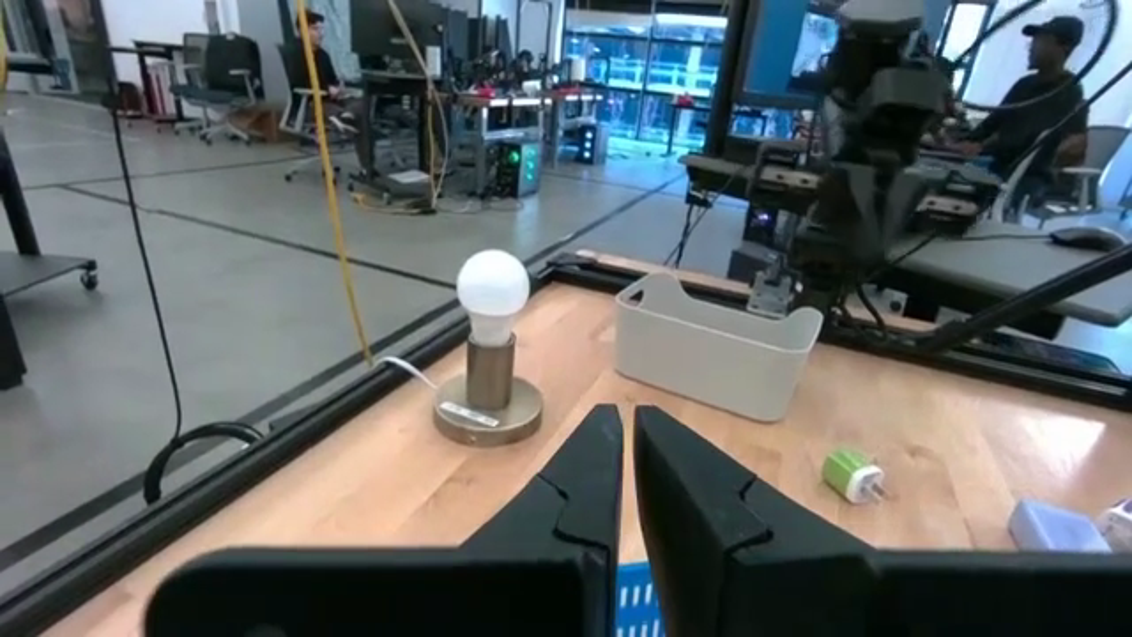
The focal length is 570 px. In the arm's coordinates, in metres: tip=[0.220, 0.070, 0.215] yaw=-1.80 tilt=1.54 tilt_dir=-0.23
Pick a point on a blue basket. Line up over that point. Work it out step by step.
Blue basket: pixel (639, 604)
Going straight down, the gripper lands: below the picture
Gap right in the picture ~ 0.043 m
Gap up in the picture ~ 0.133 m
Picture right, in the arm's axes = (cos(yaw), sin(yaw)) = (cos(-1.80), sin(-1.80)) = (-0.227, -0.974)
Picture up, in the arm's axes = (-sin(yaw), cos(yaw)) = (0.974, -0.227)
Move = gap right * picture right + gap up * picture up = 0.043 * (-0.227, -0.974) + 0.133 * (0.974, -0.227) = (0.120, -0.072) m
New position = tip + move = (0.220, 0.070) + (0.120, -0.072) = (0.340, -0.002) m
Length of the move = sqrt(0.120**2 + (-0.072)**2) = 0.140 m
Lined up before moving (within 0.02 m)? 0.140 >= 0.02, so no
